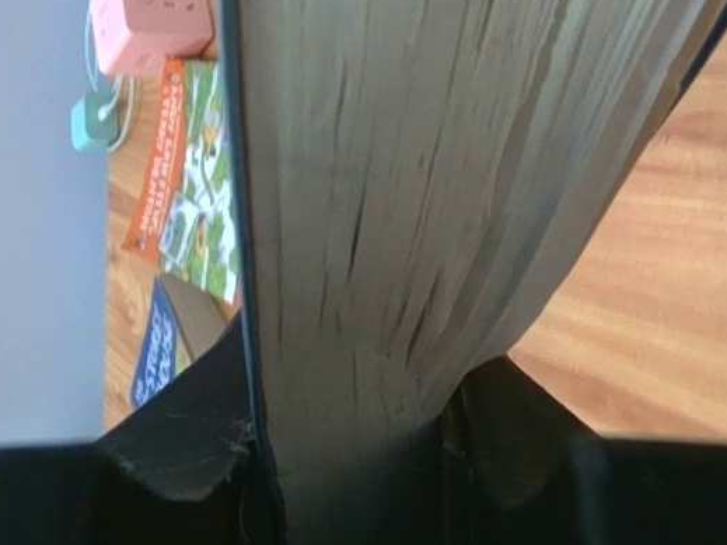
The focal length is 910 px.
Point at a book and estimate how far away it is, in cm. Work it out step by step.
Position in the image: (181, 227)
Edges: (182, 60), (182, 278)
Span in the image = 278 - 60 = 218 px
Real span ≈ 14.0 cm
Distance = focal length · real span / span in the image = 910 · 14.0 / 218 = 58.4 cm
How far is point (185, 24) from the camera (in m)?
0.582
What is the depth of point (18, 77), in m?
0.787
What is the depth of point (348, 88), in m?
0.075
